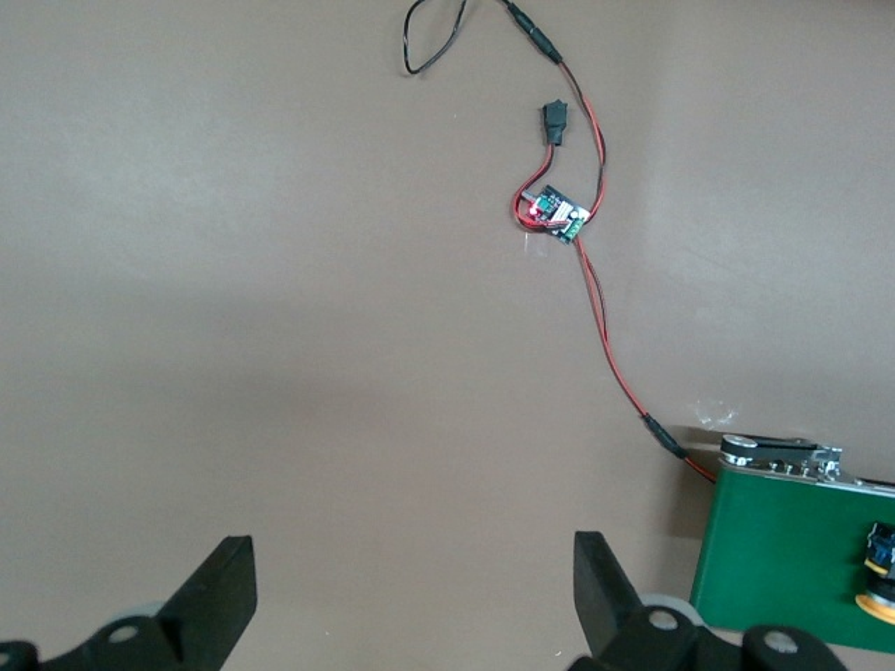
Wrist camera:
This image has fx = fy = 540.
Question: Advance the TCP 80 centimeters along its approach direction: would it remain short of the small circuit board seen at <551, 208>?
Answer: No

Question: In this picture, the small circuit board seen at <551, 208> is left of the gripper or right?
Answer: Right

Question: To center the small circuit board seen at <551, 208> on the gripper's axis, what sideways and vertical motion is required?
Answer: Right by 10.3 centimeters / up by 15.6 centimeters

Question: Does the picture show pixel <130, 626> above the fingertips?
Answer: No

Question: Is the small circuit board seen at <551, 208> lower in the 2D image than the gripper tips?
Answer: No

